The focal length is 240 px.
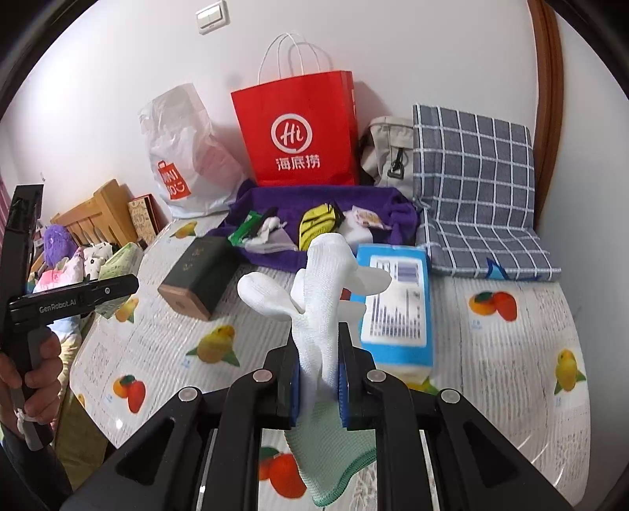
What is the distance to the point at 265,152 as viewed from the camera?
0.47 meters

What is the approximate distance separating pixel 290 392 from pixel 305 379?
0.02 metres

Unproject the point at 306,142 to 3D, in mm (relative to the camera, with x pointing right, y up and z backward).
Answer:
(-27, 247, -432)

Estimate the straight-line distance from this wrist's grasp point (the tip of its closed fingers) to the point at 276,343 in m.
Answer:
0.18

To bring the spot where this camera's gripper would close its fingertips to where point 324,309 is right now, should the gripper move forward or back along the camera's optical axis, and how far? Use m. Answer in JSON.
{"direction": "back", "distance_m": 0.024}

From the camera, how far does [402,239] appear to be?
0.35m

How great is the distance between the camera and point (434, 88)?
38.4 cm

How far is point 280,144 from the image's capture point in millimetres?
445

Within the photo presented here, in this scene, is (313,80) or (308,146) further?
(308,146)

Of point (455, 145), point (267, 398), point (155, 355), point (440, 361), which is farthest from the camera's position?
point (455, 145)

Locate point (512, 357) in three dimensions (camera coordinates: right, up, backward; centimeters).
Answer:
(24.2, -11.3, -21.7)

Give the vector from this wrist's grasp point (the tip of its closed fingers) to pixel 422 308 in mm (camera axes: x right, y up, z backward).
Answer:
(104, -5, -102)

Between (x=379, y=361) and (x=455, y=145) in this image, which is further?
(x=455, y=145)

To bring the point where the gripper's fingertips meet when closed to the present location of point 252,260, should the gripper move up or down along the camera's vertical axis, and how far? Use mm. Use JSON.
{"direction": "up", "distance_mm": 49}

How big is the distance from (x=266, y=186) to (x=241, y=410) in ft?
1.76

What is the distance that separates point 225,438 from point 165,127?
543 mm

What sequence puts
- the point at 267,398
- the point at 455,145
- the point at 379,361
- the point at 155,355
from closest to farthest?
the point at 267,398 < the point at 379,361 < the point at 155,355 < the point at 455,145

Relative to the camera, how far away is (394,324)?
0.737 ft

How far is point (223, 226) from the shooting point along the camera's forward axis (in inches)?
17.88

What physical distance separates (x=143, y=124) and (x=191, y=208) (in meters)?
0.25

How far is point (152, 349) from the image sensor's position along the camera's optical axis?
0.30 meters

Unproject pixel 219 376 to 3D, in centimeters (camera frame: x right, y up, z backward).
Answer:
(-12.4, -13.6, -26.3)

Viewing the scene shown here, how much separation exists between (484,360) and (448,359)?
0.05 m

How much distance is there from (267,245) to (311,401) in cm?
28.8

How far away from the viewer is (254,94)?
1.228ft

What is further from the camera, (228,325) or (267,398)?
(228,325)

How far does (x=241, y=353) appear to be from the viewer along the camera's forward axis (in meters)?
0.29
